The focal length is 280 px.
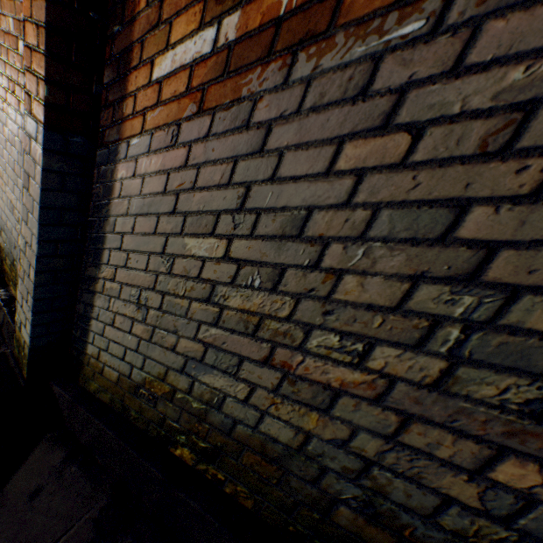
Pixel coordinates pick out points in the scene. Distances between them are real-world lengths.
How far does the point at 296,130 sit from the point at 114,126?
0.97m

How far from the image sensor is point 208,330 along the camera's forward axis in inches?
41.7

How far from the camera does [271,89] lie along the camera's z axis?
786 mm

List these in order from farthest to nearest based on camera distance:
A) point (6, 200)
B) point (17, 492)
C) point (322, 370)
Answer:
point (6, 200) → point (17, 492) → point (322, 370)

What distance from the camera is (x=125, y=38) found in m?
1.12

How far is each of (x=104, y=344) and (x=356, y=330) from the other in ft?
4.81

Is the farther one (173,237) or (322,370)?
(173,237)

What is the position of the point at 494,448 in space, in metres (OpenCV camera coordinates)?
(0.46, 0.37, 0.59)

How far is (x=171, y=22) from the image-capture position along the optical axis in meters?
0.96

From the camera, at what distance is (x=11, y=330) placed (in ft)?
7.55

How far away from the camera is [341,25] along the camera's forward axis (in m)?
0.66

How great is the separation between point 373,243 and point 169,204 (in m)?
0.81

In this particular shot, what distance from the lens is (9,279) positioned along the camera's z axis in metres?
2.61

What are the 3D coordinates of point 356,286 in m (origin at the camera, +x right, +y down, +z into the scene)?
(0.22, 0.04, 0.72)

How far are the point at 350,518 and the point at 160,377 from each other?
902mm

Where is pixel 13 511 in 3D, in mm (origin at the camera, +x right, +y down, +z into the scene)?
(-1224, 1140, 1335)

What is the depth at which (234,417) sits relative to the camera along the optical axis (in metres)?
1.03

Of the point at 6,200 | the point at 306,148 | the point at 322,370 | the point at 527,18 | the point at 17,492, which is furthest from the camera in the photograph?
the point at 6,200

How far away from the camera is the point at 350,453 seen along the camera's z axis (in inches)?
30.6

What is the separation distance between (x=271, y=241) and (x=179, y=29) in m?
0.80

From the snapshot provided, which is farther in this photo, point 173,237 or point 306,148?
point 173,237

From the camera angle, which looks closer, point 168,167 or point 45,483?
point 168,167

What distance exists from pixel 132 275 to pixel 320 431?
1.05 meters
